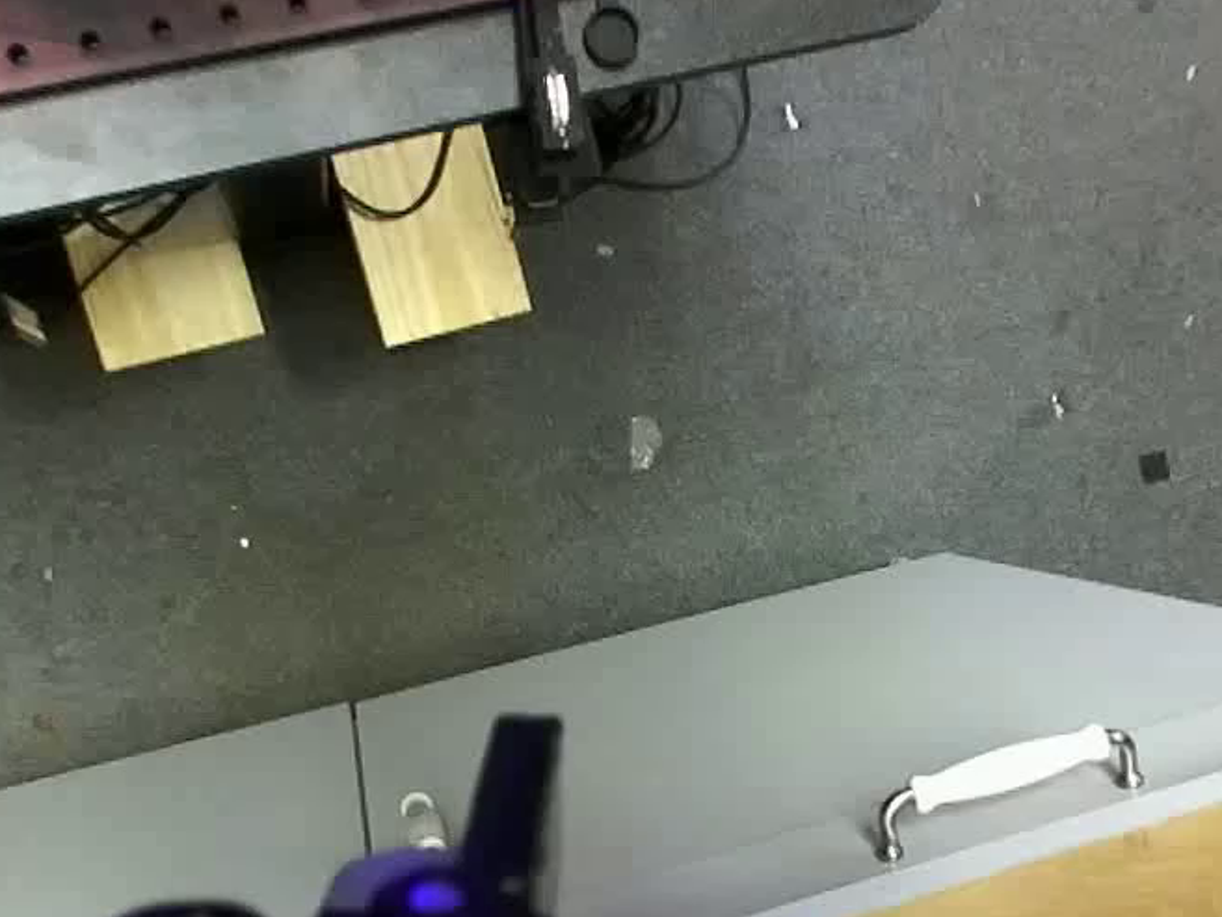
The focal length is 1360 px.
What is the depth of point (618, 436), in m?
1.463
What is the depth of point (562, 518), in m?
1.464
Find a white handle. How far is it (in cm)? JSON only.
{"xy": [1003, 772], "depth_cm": 63.9}
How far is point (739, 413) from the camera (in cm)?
148.3
